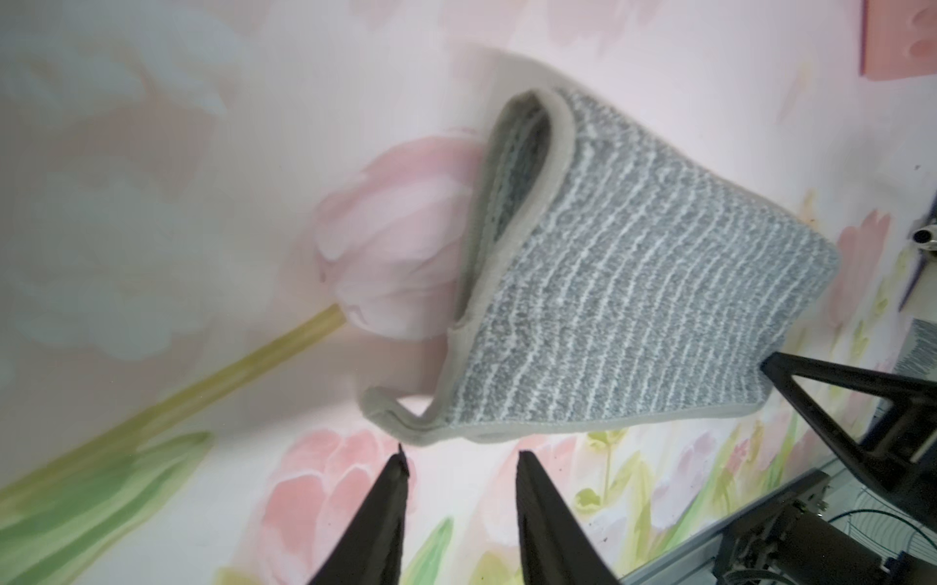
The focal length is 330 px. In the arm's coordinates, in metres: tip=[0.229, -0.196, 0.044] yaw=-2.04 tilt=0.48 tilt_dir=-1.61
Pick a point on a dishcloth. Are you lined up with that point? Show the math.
Dishcloth: at (633, 303)
Where the gripper would land: (437, 424)
Error right in the picture ~ 0.077 m
Error up in the picture ~ 0.034 m
Picture right, in the arm's axes = (cos(yaw), sin(yaw)) = (cos(-2.04), sin(-2.04)) = (-0.452, -0.892)
Picture up, in the arm's axes = (-sin(yaw), cos(yaw)) = (0.892, -0.452)
Move = error right * picture right + error up * picture up = 0.077 * (-0.452, -0.892) + 0.034 * (0.892, -0.452) = (-0.004, -0.084) m
Target = tip + move = (0.229, -0.196) + (-0.004, -0.084) = (0.225, -0.280) m
Distance to move = sqrt((-0.004)**2 + (-0.084)**2) = 0.084 m
Lined up (within 0.02 m)? 0.084 >= 0.02, so no
